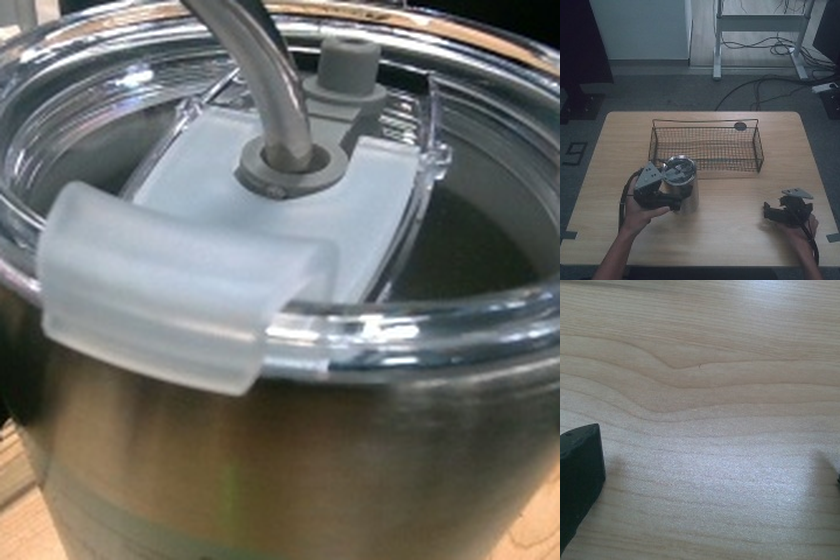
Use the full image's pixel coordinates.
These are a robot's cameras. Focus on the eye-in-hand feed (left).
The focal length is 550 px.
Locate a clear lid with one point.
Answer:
(311, 223)

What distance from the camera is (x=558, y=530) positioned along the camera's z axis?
0.265 meters

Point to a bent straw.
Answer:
[248,59]

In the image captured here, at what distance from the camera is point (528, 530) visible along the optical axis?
0.865ft

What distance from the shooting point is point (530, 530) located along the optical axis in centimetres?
26.4

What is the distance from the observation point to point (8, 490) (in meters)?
0.242
